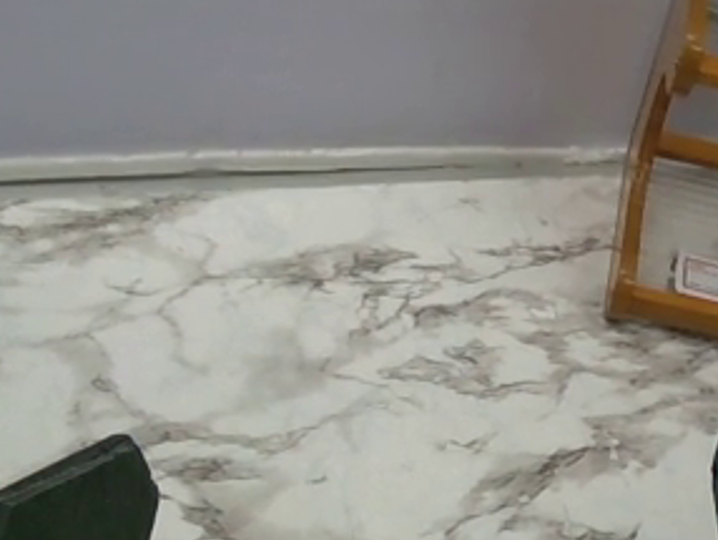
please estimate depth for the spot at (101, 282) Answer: 59.2 cm
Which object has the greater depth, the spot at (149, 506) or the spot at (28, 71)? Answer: the spot at (28, 71)
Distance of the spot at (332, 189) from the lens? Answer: 66.3 cm
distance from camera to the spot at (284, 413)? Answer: 52.7 cm
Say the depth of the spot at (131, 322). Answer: 56.9 cm
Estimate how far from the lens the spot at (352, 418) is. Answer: 52.6 cm
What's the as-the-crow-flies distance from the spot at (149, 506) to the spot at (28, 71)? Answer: 53.3 cm
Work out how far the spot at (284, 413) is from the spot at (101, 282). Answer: 14.4 cm
